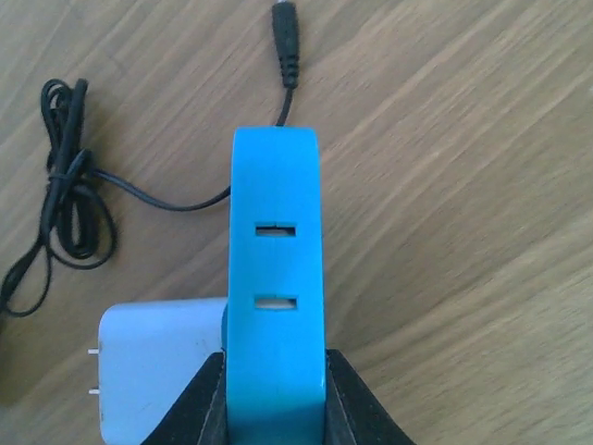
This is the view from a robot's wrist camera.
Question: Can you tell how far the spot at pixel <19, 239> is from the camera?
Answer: 17.4 cm.

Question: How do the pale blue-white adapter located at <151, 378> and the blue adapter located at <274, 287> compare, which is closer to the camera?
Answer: The blue adapter.

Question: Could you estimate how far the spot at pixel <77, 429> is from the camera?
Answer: 15.2 cm.

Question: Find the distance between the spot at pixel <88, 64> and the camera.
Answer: 17.1 cm.

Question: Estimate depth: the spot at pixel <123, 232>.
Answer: 15.5 cm.

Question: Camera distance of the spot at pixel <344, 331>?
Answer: 12.4 cm.

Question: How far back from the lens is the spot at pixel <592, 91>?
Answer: 11.0 cm.

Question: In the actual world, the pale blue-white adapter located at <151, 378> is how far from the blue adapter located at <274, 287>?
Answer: 6.2 cm.

